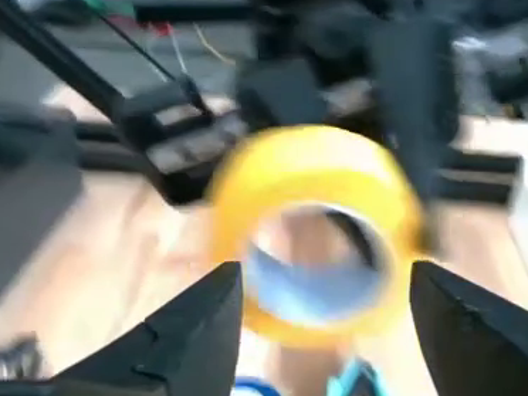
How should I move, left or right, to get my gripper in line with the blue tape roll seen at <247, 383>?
Left
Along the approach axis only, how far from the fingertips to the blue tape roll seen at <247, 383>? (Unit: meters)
0.140 meters
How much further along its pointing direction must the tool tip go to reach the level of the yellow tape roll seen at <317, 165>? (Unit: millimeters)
11 millimeters
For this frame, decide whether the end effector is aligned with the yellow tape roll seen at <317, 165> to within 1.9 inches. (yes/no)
Yes
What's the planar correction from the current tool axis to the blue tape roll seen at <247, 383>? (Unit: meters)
Left: 0.038 meters, then down: 0.160 meters
